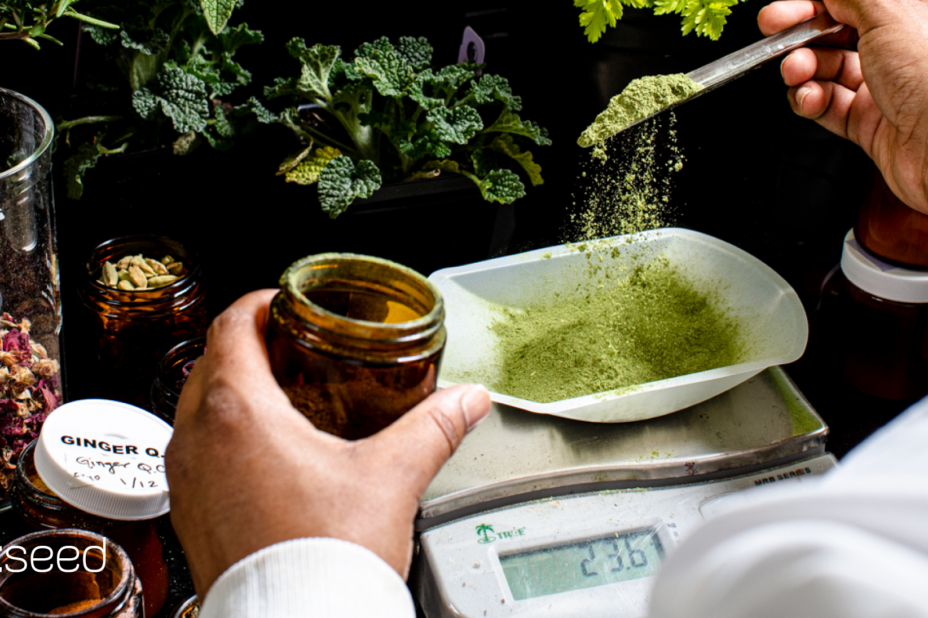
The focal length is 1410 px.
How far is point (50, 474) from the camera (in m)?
0.475
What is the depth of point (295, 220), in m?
0.631
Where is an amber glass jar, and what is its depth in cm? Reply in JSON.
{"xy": [355, 340], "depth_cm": 39.9}
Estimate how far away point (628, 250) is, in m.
0.603
